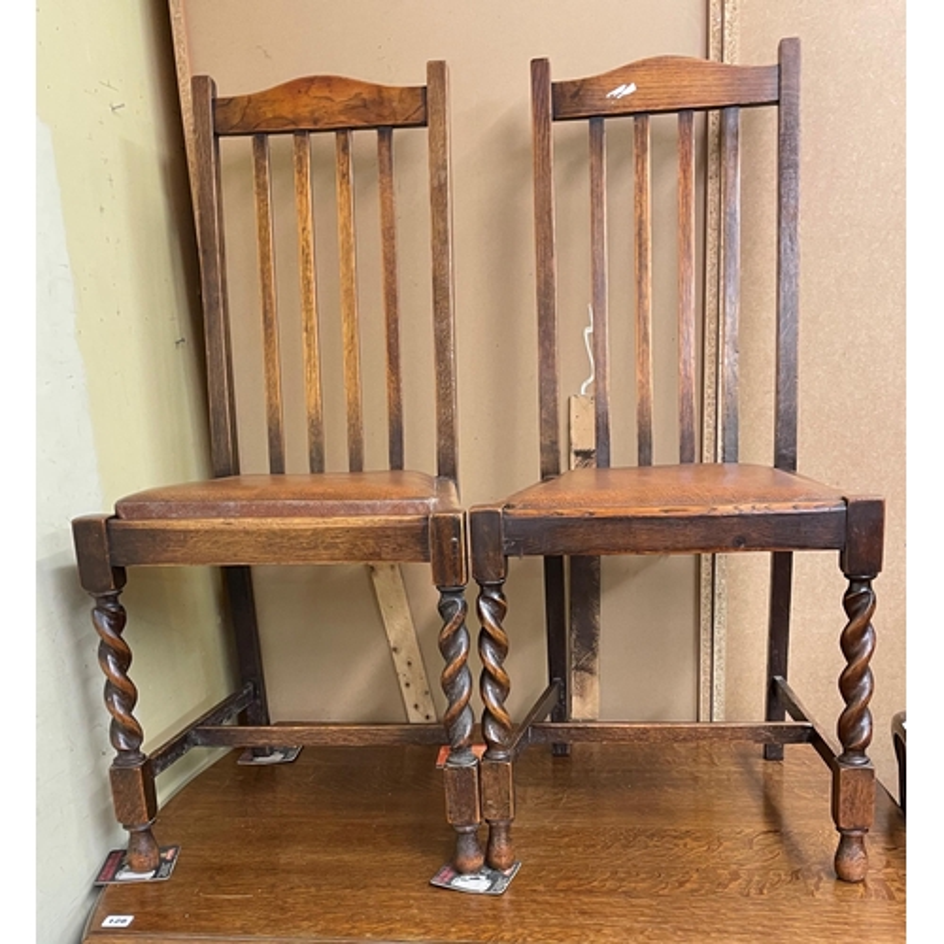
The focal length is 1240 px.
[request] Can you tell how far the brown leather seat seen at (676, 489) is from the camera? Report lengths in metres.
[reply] 1.56
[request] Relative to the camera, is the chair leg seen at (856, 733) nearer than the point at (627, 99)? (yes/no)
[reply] yes
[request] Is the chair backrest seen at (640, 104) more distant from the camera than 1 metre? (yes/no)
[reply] yes
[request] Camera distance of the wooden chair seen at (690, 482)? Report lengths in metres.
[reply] 1.60
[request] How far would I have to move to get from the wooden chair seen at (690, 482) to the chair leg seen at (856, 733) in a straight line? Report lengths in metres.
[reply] 0.37
